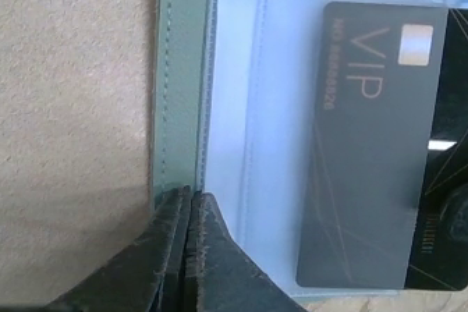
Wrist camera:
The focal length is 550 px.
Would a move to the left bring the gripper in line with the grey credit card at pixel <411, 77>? no
